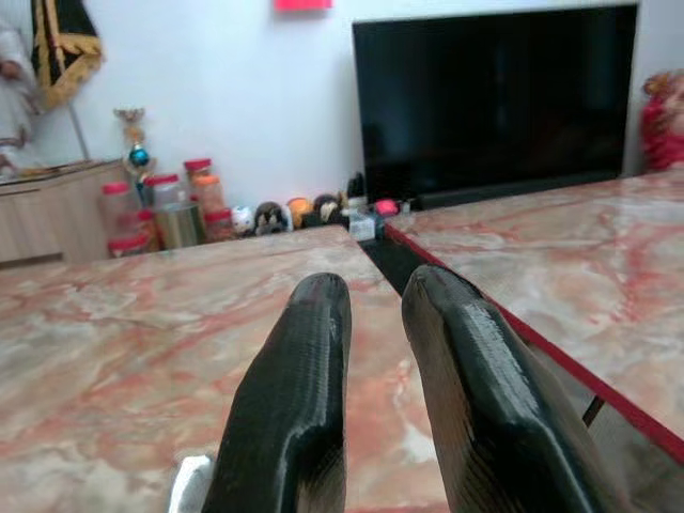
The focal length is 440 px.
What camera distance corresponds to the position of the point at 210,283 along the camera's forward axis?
70.8cm

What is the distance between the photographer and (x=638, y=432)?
33.9 cm

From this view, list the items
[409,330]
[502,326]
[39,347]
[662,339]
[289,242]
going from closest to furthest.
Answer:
[502,326]
[409,330]
[662,339]
[39,347]
[289,242]

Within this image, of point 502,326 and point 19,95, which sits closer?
point 502,326

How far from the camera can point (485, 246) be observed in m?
0.727

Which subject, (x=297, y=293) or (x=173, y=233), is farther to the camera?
(x=173, y=233)

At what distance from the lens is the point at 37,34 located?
130.5 centimetres

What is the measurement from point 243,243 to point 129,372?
48.6 cm

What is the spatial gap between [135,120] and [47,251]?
0.654m

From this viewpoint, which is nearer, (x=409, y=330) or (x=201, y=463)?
(x=409, y=330)

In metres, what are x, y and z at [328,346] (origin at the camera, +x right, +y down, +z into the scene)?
(-0.003, 0.015, 0.070)

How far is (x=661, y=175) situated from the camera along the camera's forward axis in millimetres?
1073

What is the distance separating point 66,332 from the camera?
575mm

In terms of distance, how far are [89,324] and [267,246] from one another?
1.206ft

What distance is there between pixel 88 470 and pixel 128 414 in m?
0.066

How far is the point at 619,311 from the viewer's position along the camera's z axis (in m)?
0.468

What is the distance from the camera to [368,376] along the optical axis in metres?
0.412

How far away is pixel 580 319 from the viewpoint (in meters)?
0.464

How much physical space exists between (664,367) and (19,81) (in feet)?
5.202

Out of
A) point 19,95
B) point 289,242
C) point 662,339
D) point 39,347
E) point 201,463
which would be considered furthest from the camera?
point 19,95

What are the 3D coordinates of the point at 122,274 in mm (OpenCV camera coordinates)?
(-420, 33, 811)

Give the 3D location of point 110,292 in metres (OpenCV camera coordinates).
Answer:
(-0.392, 0.059, 0.719)

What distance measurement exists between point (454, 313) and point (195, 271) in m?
0.763
